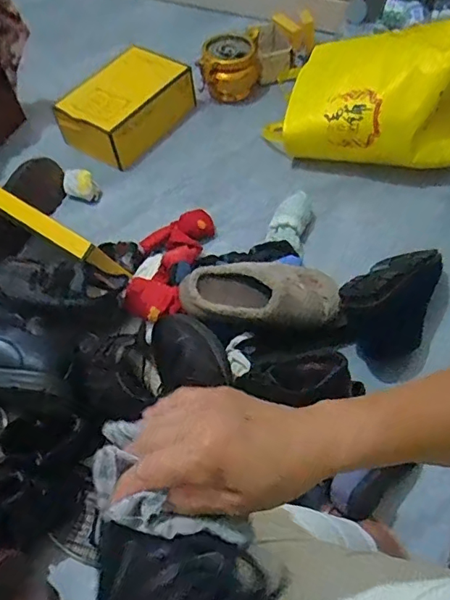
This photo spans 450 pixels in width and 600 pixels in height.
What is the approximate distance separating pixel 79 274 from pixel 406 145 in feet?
2.228

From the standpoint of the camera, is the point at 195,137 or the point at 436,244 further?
the point at 195,137

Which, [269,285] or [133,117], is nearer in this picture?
[269,285]

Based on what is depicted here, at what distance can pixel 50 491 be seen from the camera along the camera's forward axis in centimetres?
69.1

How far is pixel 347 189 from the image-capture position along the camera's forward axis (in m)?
1.129

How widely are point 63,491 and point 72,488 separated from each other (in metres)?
0.012

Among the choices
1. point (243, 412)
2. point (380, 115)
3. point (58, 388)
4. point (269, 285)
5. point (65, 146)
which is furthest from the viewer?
point (65, 146)

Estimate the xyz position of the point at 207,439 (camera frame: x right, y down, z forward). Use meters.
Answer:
(-0.010, 0.080, 0.289)

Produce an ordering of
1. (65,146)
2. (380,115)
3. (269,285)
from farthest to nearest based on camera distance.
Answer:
(65,146)
(380,115)
(269,285)

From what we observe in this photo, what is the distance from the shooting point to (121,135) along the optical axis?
1.168 meters

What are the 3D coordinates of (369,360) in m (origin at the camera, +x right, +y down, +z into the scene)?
(0.250, 0.105, 0.871)

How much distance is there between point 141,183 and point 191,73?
1.014ft

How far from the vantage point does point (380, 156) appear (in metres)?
1.050

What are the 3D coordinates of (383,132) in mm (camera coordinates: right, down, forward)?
(309, -325, 994)

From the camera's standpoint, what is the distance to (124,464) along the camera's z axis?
1.036 ft

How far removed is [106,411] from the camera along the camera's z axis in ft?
2.364

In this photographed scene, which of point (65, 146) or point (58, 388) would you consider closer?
point (58, 388)

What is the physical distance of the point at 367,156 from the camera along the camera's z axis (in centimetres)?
105.7

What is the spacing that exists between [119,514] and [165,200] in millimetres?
946

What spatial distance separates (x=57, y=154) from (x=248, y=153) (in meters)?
0.438

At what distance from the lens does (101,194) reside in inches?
45.27

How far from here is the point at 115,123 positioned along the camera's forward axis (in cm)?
116.3

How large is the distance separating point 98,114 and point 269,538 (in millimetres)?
1042
